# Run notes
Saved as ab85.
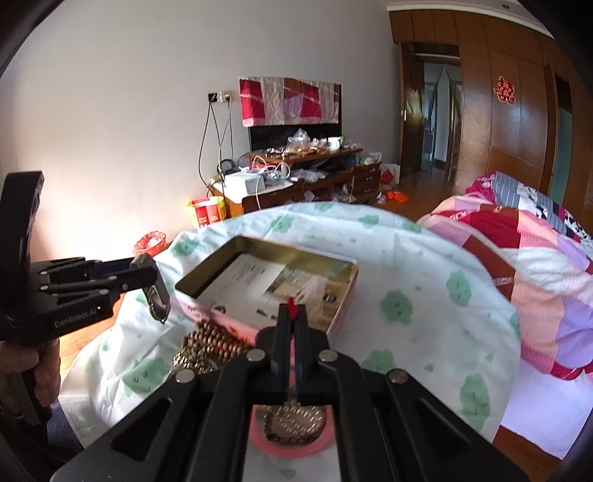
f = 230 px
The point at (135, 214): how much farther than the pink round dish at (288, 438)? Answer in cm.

110.6

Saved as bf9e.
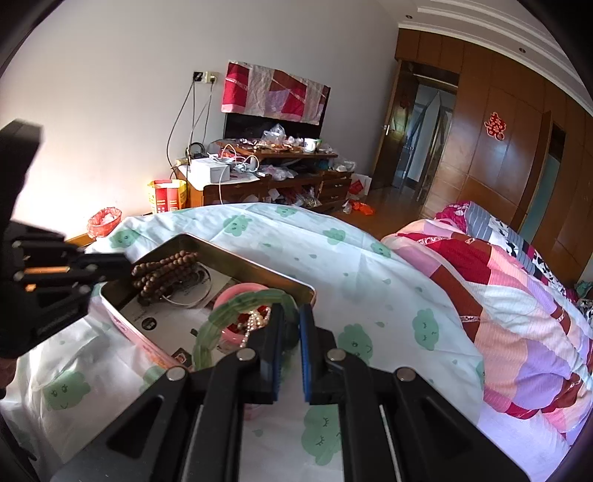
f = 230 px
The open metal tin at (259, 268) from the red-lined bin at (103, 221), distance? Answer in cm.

129.2

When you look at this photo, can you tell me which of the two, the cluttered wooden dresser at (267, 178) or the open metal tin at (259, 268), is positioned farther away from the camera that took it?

cluttered wooden dresser

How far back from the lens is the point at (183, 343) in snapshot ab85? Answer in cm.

22.7

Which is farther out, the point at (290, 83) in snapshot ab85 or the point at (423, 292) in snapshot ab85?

point at (290, 83) in snapshot ab85

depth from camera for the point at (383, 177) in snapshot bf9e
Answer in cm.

320.1

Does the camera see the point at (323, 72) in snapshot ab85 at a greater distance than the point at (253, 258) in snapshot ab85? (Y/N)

Y

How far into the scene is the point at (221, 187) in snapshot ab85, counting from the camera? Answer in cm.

137.7

